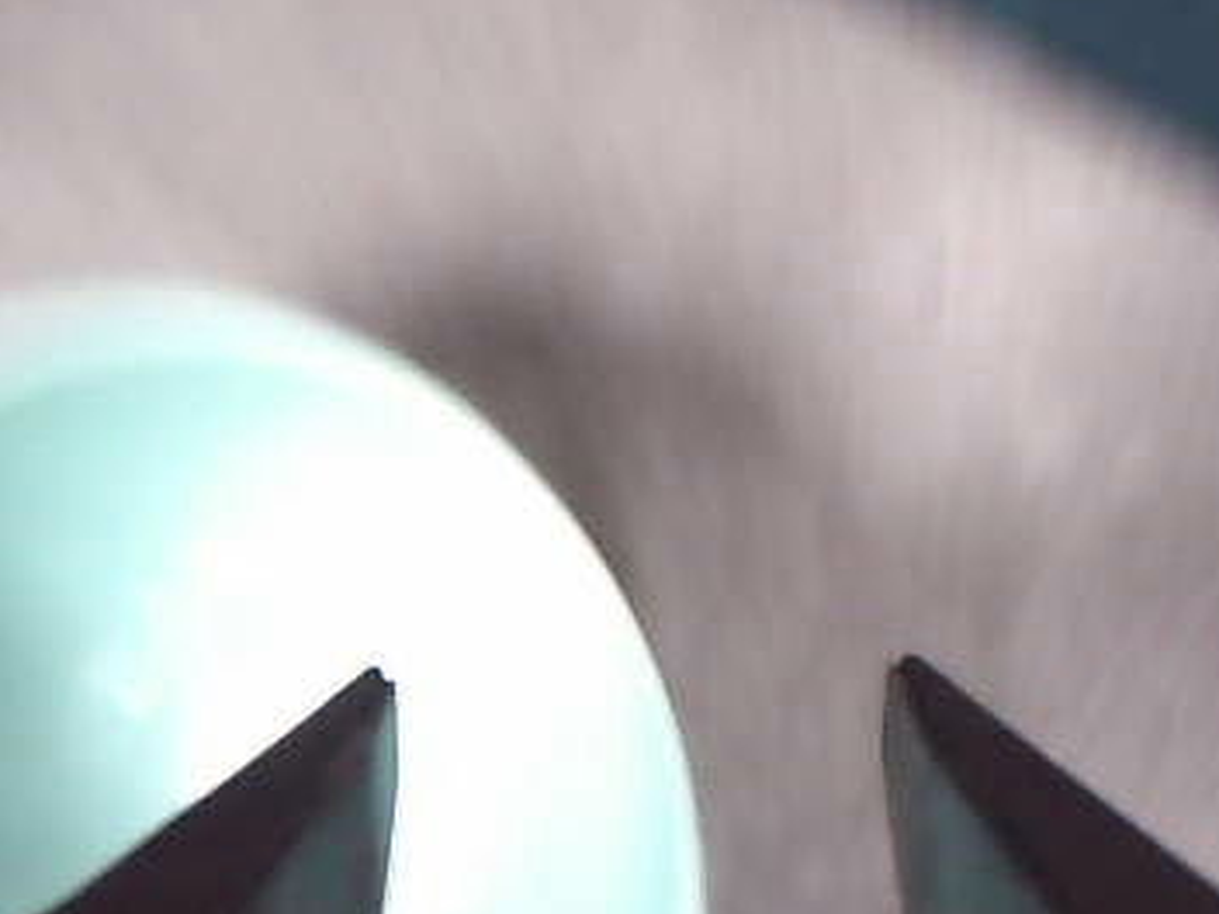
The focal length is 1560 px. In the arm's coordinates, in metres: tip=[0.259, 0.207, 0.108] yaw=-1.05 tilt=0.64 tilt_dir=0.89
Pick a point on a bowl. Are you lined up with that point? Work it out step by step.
Bowl: pixel (70, 545)
Going straight down, the gripper lands at: (801, 711)
Gap right in the image ≈ -0.092 m
Gap up in the image ≈ 0.020 m
Image right, in the arm's axes = (cos(yaw), sin(yaw)) = (cos(-1.05), sin(-1.05)) = (0.498, -0.867)
Image up, in the arm's axes = (-sin(yaw), cos(yaw)) = (0.867, 0.498)
Move = gap right · image right + gap up · image up = -0.092 · (0.498, -0.867) + 0.020 · (0.867, 0.498) = (-0.028, 0.090) m
Goal = tip + move = (0.259, 0.207) + (-0.028, 0.090) = (0.231, 0.297) m
Distance to move = √((-0.028)² + 0.090²) = 0.094 m
Lined up (within 0.02 m)? 0.094 ≥ 0.02, so no
